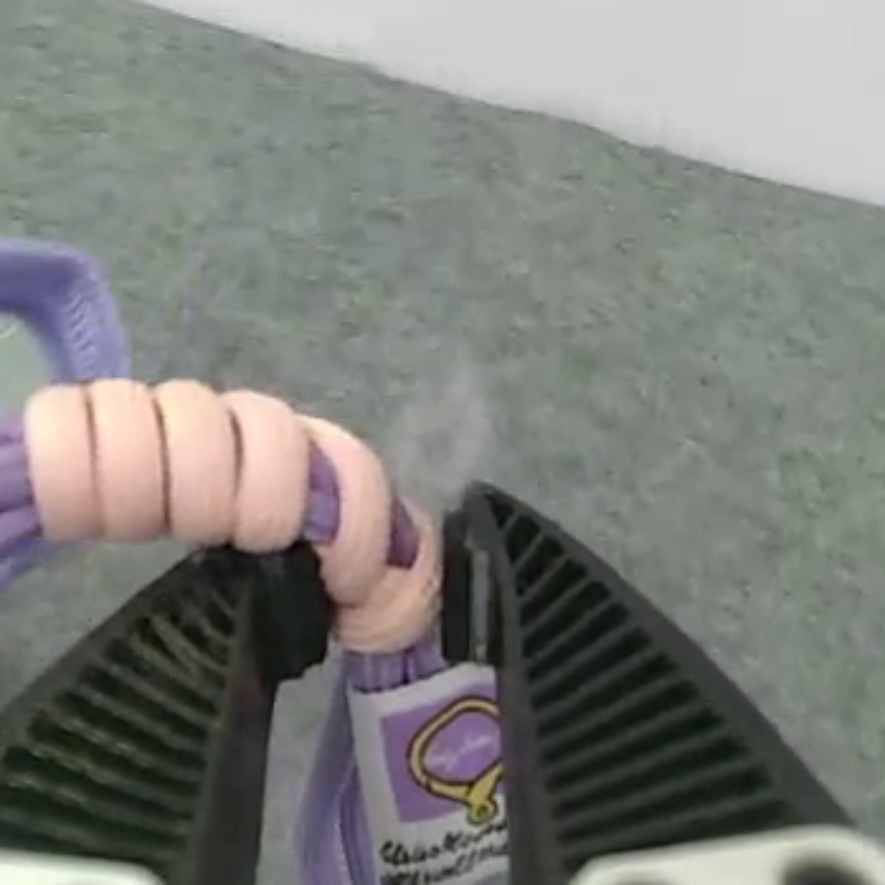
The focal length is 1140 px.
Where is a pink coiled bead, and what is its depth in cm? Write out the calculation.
Pixel: (204, 462)
Endpoints: (24, 418), (441, 570)
Apparent size = √((441 − 24)² + (570 − 418)²) = 444 px
Real size ≈ 4.4 cm
Distance from the camera = focal length × real size ÷ apparent size = 1140 × 4.4 ÷ 444 = 11.3 cm
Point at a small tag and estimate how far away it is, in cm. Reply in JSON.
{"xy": [434, 751], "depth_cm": 12.6}
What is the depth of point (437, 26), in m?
0.496
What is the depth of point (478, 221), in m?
0.456
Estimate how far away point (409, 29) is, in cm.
49.8
